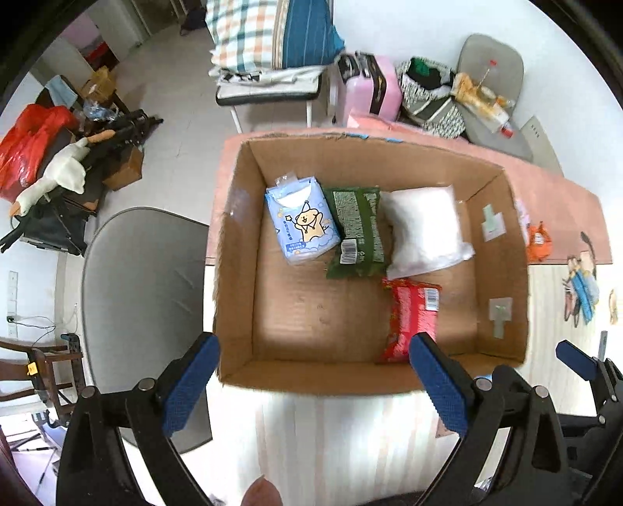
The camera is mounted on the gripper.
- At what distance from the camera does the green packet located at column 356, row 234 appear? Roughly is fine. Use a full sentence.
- Seen from the camera, the green packet located at column 356, row 234 lies at a depth of 28 cm.
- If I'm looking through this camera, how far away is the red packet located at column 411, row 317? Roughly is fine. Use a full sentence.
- In camera coordinates, the red packet located at column 411, row 317 has a depth of 26 cm.
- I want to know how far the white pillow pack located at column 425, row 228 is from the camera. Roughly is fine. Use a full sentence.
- The white pillow pack located at column 425, row 228 lies at roughly 27 cm from the camera.
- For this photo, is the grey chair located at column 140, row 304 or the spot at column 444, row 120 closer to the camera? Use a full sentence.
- Of the spot at column 444, row 120 and the grey chair located at column 140, row 304, the one nearer the lens is the grey chair located at column 140, row 304.
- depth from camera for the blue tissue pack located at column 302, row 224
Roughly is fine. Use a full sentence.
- The blue tissue pack located at column 302, row 224 is at a depth of 29 cm.
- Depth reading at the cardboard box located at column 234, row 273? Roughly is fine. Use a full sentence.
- The z-distance from the camera to the cardboard box located at column 234, row 273 is 24 cm.
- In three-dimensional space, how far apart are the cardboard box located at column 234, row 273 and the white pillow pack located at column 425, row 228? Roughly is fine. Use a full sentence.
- The segment joining the cardboard box located at column 234, row 273 and the white pillow pack located at column 425, row 228 has a length of 23 cm.
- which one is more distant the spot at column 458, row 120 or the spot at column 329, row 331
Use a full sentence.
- Ranking the spot at column 458, row 120 and the spot at column 329, row 331 by depth, the farther comes out as the spot at column 458, row 120.
